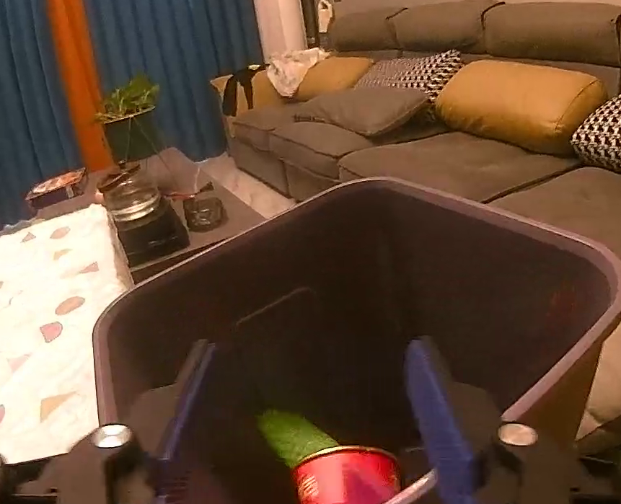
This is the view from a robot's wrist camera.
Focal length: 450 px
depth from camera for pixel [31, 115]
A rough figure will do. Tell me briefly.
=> 262 centimetres from the camera.
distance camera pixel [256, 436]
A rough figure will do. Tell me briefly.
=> The depth is 31 centimetres.
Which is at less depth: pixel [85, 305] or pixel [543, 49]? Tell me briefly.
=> Closer: pixel [85, 305]
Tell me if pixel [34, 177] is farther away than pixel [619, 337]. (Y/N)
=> Y.
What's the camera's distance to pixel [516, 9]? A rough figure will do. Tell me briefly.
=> 150 centimetres, roughly.
